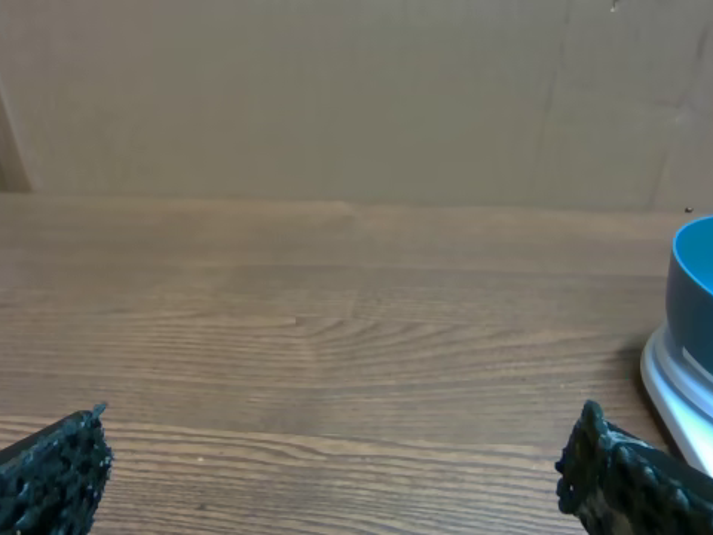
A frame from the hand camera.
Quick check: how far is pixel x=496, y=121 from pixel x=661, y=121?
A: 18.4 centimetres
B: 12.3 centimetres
A
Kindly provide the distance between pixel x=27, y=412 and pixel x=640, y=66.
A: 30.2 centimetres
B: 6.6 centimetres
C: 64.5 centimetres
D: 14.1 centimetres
C
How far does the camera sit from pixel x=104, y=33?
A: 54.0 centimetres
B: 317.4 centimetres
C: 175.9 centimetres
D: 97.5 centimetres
A
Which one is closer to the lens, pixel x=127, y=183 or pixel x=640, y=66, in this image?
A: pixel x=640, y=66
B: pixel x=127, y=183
A
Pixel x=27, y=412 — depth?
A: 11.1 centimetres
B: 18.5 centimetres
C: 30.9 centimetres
C
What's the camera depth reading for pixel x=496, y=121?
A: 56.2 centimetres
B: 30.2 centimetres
A
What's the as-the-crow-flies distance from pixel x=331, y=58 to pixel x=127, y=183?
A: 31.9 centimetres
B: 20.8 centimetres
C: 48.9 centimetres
A
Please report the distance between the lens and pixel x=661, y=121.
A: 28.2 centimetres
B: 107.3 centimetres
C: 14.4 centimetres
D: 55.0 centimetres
D
